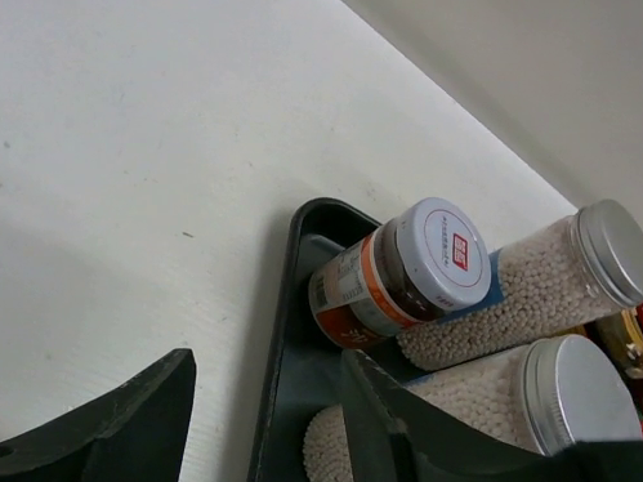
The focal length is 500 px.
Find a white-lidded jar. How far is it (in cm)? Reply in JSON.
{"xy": [422, 268], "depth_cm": 24.5}
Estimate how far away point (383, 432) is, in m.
0.10
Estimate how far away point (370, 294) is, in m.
0.27
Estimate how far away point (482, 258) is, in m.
0.27
